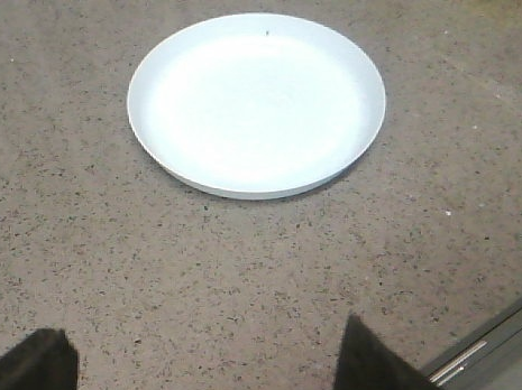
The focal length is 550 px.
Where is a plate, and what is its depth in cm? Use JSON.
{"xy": [254, 105], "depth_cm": 40.7}
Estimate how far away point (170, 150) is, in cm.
38.1
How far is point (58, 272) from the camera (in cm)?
34.3
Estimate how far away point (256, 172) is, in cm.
37.1
